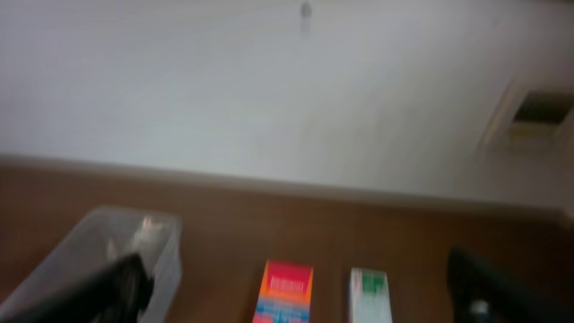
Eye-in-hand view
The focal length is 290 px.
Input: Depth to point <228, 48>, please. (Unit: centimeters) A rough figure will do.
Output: 49 centimetres
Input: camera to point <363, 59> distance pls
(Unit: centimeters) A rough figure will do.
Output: 48 centimetres
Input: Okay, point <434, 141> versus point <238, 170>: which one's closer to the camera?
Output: point <434, 141>
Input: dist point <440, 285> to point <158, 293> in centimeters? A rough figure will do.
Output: 41 centimetres
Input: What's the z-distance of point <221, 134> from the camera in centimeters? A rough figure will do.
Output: 59 centimetres
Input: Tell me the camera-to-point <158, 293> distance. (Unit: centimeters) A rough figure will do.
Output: 36 centimetres
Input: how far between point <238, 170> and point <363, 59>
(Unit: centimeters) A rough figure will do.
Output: 34 centimetres
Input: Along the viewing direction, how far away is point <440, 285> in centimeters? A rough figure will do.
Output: 45 centimetres
